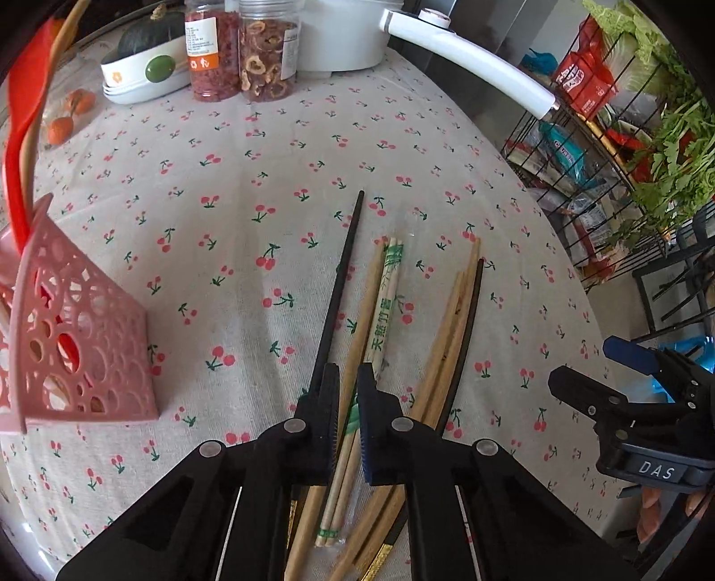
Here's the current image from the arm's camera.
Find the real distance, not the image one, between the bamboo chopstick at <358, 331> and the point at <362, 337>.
0.4 cm
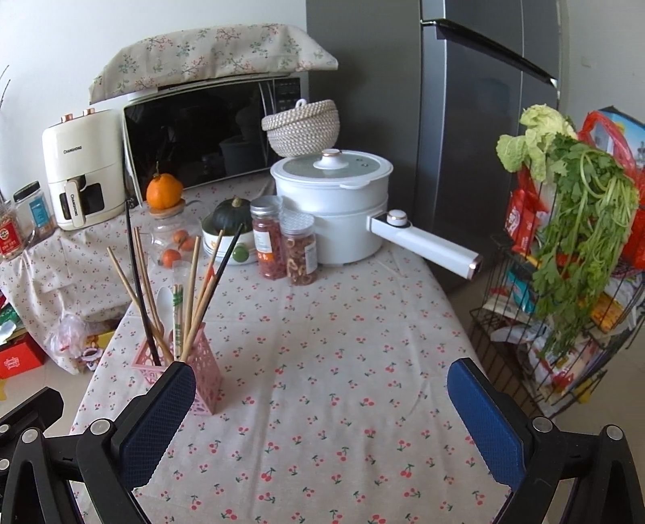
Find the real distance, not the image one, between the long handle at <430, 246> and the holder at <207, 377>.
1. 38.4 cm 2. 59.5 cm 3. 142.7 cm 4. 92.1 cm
1
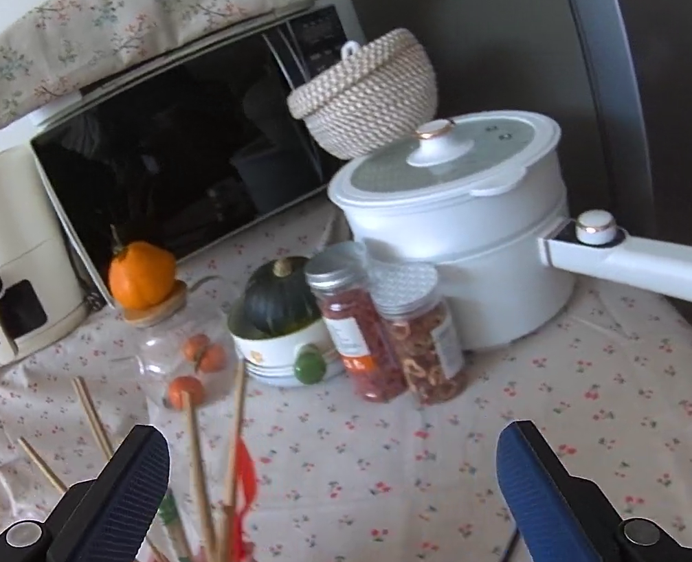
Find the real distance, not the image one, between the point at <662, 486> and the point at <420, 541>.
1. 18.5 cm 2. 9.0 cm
1
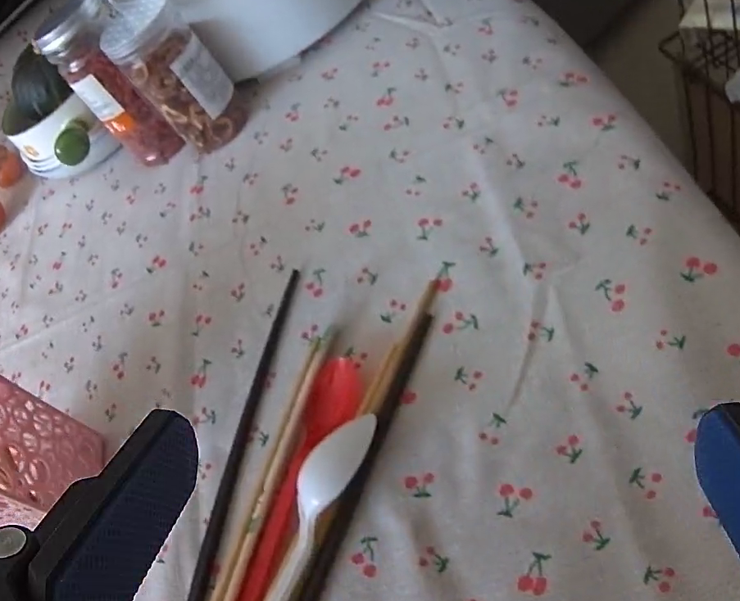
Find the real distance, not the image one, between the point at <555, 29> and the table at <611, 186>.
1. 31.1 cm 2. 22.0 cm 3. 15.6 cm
3
